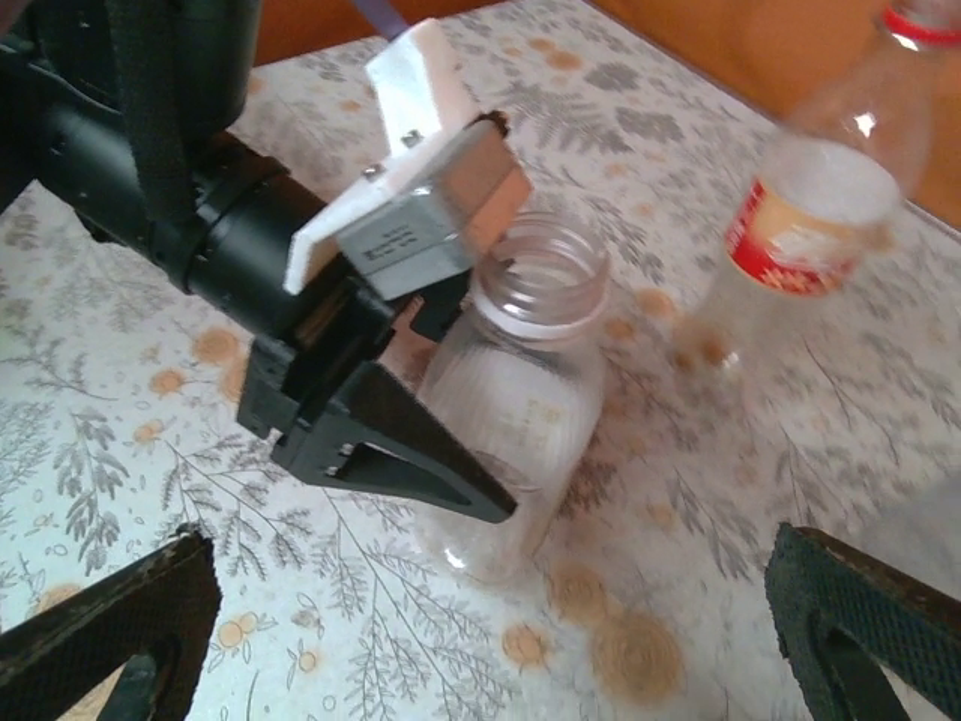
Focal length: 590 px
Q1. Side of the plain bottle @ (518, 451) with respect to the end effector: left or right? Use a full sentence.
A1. With respect to the fingers, the plain bottle @ (518, 451) is located on the right.

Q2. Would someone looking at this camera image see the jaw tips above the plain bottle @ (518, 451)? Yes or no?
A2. No.

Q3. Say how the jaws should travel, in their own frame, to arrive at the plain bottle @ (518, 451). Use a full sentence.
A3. In the end effector's own frame, reaching the plain bottle @ (518, 451) takes a move of 1.0 cm right, 5.0 cm down and 10.2 cm forward.

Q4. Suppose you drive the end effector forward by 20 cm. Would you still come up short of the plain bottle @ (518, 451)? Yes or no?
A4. No

